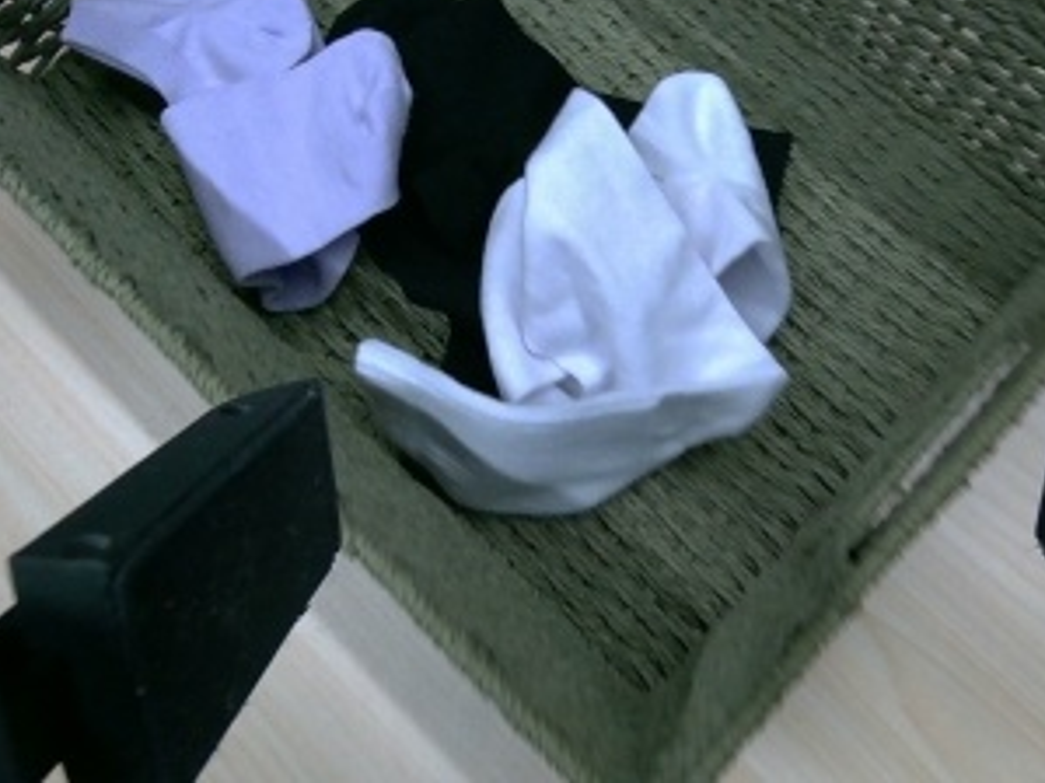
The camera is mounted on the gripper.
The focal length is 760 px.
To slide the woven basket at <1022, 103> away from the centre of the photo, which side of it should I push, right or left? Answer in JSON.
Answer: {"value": "left"}
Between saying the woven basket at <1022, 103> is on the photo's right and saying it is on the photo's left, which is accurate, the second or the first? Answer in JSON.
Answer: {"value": "the first"}
